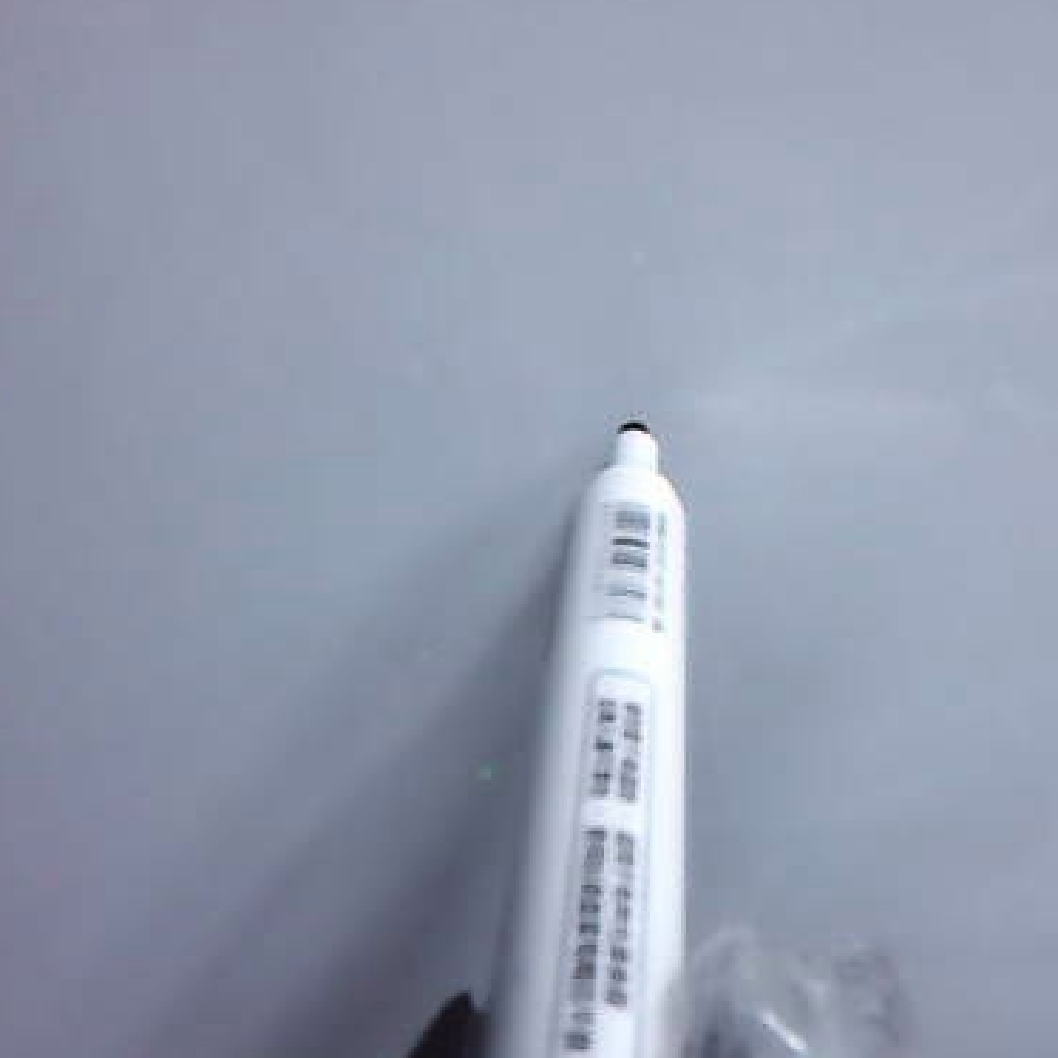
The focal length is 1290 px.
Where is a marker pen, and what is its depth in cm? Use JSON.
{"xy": [594, 806], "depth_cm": 10.4}
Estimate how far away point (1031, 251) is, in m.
0.16
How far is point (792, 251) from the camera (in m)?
0.17
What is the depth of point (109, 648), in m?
0.20
